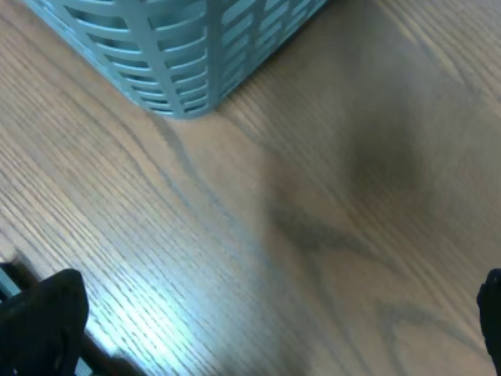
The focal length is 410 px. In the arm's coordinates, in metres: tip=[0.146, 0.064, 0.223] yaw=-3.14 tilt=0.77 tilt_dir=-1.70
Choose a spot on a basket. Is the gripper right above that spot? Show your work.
Basket: pixel (175, 1)
Where the gripper would land: (238, 284)
Gap right in the picture ≈ -0.038 m
Gap up in the picture ≈ 0.114 m
Picture right, in the arm's axes = (cos(yaw), sin(yaw)) = (cos(-3.14), sin(-3.14)) = (-1.000, -0.002)
Picture up, in the arm's axes = (-sin(yaw), cos(yaw)) = (0.002, -1.000)
Move = gap right × picture right + gap up × picture up = -0.038 × (-1.000, -0.002) + 0.114 × (0.002, -1.000) = (0.038, -0.114) m
New position = tip + move = (0.146, 0.064) + (0.038, -0.114) = (0.184, -0.050) m
Length of the move = √(0.038² + (-0.114)²) = 0.120 m
Lined up (within 0.02 m)? 0.120 ≥ 0.02, so no
